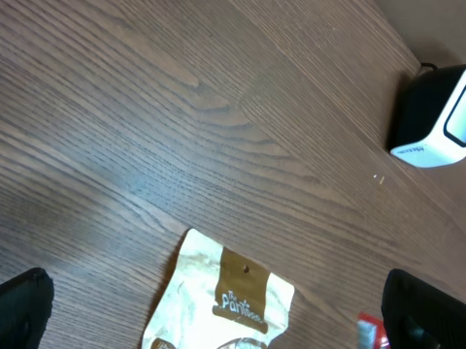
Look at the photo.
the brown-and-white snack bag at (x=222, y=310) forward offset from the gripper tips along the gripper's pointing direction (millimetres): 139
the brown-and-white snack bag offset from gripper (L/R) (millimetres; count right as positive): +9
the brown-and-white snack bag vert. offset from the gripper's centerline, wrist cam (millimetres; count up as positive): -173
